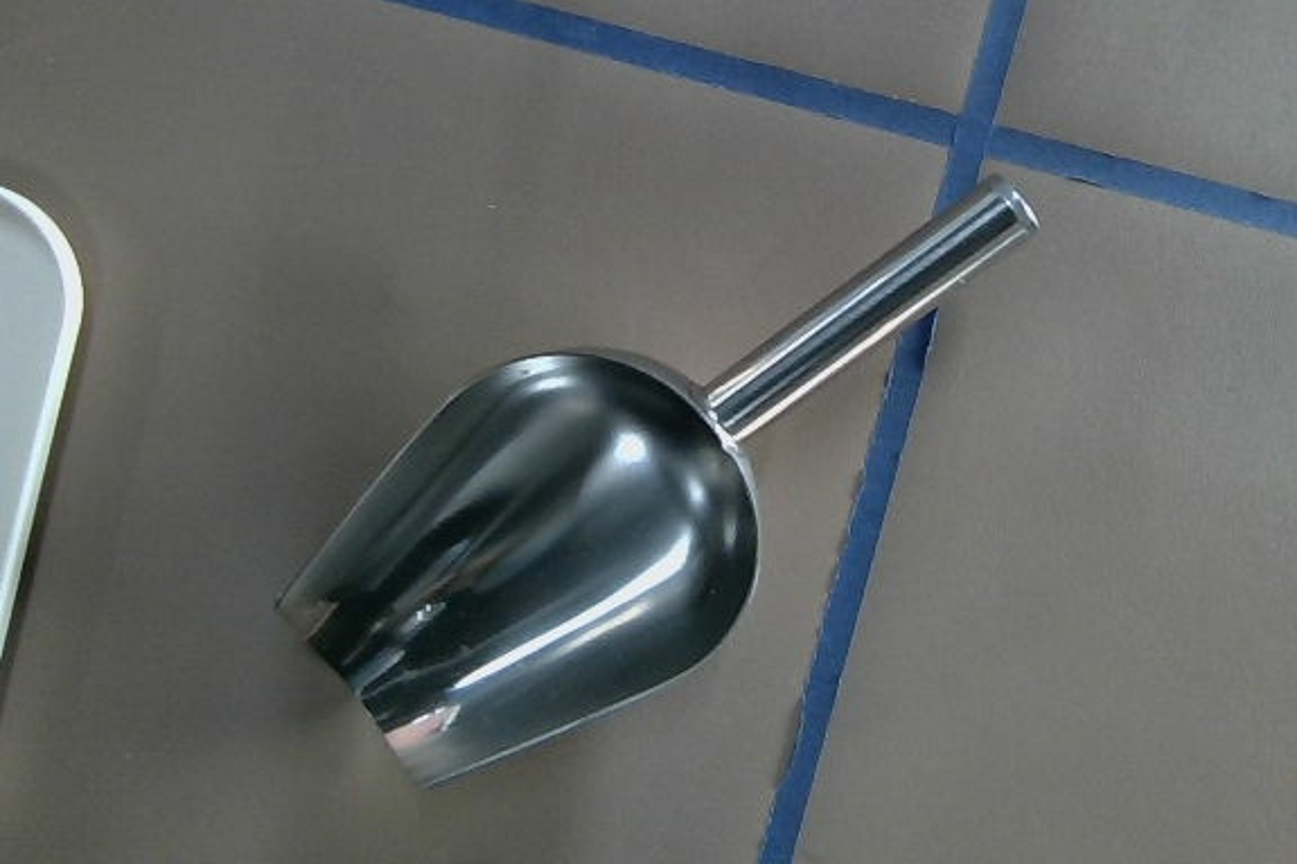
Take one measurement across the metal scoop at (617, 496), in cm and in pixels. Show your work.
Physical span ≈ 23.9 cm
Edge pixels: (359, 698), (1014, 188)
Apparent span = √((1014 - 359)² + (698 - 188)²) = 830 px
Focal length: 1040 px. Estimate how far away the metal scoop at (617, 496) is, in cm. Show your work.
Distance = focal length × physical span / apparent span = 1040 × 23.9 / 830 = 29.9 cm
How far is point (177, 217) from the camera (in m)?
0.313
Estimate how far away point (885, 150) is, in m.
0.311
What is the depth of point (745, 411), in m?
0.270
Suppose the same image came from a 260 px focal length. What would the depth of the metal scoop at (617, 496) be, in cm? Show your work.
Distance = focal length × physical span / apparent span = 260 × 23.9 / 830 = 7.5 cm
